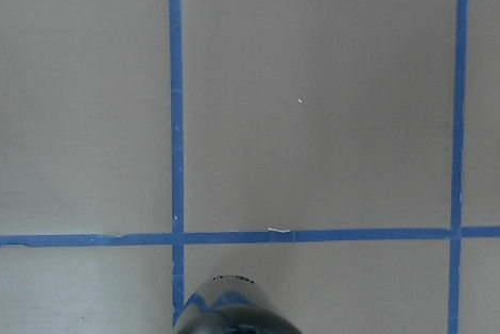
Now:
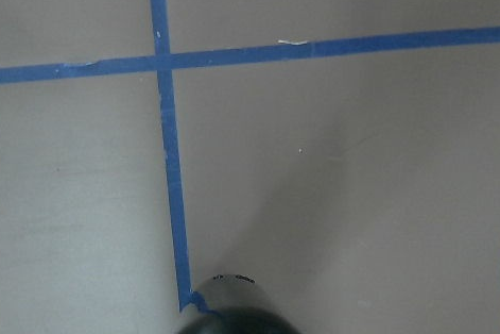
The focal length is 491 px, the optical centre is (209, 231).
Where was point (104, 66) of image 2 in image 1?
[130, 239]
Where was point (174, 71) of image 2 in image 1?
[185, 246]
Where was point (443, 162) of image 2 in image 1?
[392, 327]
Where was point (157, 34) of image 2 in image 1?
[175, 218]
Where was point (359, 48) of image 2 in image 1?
[329, 237]
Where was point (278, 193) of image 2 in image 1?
out of view
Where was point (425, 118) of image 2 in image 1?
[378, 292]
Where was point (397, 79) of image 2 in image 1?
[357, 262]
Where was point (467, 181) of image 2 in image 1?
out of view
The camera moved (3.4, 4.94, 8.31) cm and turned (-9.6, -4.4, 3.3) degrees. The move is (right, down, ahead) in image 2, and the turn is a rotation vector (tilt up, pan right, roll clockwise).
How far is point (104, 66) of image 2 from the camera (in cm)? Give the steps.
Same point in image 1: (130, 239)
Lens distortion: small
With the camera's turn undone = (130, 239) rotated by (9.6, 4.4, -3.3) degrees = (166, 160)
Disparity in y = 160 - 66 = 94 px
Pixels from centre = 160 - 231 = -71 px
Depth = (focal length · move down - pixels from centre · move ahead) / disparity = (491 · 4.94 - (-71) · 8.31) / 94 = (2425.54 - (-590.01)) / 94 = 3015.55 / 94 = 32.1 cm
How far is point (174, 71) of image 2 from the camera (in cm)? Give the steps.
Same point in image 1: (185, 246)
Lens distortion: small
With the camera's turn undone = (185, 246) rotated by (9.6, 4.4, -3.3) degrees = (221, 164)
Disparity in y = 164 - 71 = 93 px
Pixels from centre = 164 - 231 = -67 px
Depth = (focal length · move down - pixels from centre · move ahead) / disparity = (491 · 4.94 - (-67) · 8.31) / 93 = (2425.54 - (-556.77)) / 93 = 2982.31 / 93 = 32.1 cm
